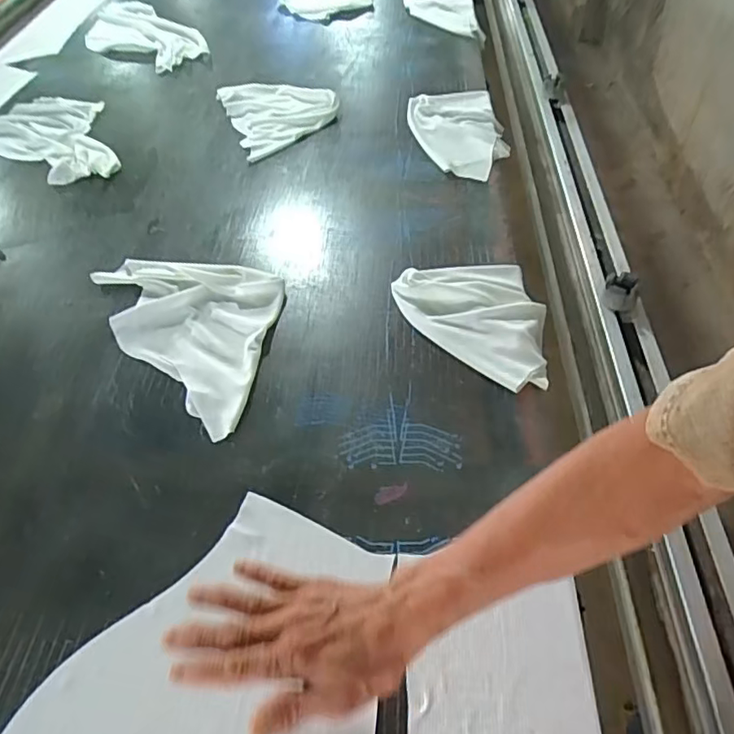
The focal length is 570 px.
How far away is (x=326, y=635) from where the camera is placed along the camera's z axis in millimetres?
376

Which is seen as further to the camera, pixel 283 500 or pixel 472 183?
pixel 472 183

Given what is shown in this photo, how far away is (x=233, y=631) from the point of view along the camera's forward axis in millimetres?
402

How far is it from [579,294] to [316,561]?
1.423 feet

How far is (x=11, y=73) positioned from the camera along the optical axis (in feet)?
3.845

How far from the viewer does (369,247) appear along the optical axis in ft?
2.529

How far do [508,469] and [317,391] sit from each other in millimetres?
216

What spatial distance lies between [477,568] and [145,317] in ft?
1.676

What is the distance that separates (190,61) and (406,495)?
1.047m

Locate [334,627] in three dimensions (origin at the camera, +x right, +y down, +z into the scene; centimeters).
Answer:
(-2.2, 17.5, 38.1)

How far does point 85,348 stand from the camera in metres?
0.684

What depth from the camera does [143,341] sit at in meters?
0.680

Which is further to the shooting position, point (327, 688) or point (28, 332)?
point (28, 332)

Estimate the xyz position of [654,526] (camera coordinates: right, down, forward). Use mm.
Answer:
(186, 103, 367)

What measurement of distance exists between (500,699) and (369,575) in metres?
0.139

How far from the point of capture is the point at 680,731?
0.415 meters

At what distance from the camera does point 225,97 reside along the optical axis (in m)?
1.036

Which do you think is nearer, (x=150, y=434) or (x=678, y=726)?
(x=678, y=726)

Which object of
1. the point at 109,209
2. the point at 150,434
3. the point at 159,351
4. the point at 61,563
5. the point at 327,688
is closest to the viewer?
the point at 327,688

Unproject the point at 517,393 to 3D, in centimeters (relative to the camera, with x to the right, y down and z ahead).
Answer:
(16.0, 2.8, 60.7)

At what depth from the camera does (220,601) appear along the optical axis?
0.421 metres

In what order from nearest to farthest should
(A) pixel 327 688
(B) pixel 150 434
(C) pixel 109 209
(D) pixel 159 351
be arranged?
(A) pixel 327 688 → (B) pixel 150 434 → (D) pixel 159 351 → (C) pixel 109 209

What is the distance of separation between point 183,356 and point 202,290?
10.1cm
